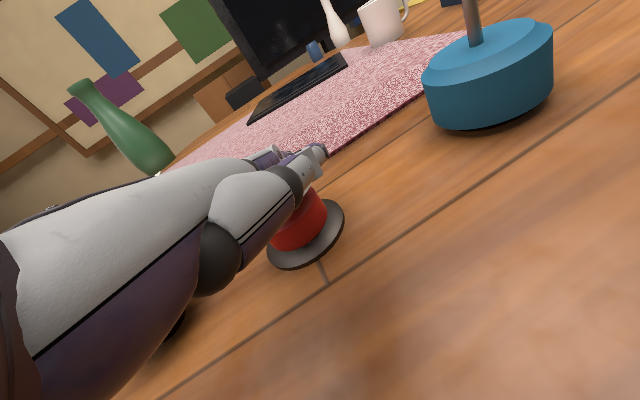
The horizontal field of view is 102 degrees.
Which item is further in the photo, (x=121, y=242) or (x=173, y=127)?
(x=173, y=127)

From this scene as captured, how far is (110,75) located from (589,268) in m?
2.534

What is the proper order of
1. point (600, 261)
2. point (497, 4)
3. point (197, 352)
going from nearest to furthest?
point (600, 261), point (197, 352), point (497, 4)

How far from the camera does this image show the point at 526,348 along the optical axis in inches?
5.02

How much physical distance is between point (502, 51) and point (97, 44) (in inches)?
96.21

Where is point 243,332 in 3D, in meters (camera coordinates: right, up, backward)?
(-0.066, -0.115, -0.226)

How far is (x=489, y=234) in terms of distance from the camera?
0.179 metres

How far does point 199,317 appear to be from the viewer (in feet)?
0.887

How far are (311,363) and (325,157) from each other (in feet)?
0.458

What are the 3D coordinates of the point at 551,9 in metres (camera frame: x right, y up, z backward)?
(0.340, 0.280, -0.382)

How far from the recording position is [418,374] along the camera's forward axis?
0.465ft

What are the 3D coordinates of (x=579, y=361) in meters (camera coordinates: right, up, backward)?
(0.116, -0.072, -0.116)

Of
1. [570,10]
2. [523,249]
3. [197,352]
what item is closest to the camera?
[523,249]

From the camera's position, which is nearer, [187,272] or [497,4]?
[187,272]

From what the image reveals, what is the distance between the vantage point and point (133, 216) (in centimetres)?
6.1

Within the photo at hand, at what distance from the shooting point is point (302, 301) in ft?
0.716

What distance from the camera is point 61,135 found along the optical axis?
1.911 metres

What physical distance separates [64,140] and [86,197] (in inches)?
110.19

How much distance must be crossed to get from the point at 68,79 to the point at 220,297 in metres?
2.417

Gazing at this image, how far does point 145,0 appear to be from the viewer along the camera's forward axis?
1.735 meters

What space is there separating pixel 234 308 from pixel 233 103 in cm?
148.8

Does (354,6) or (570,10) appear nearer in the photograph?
(570,10)

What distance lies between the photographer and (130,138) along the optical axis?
3.415 ft
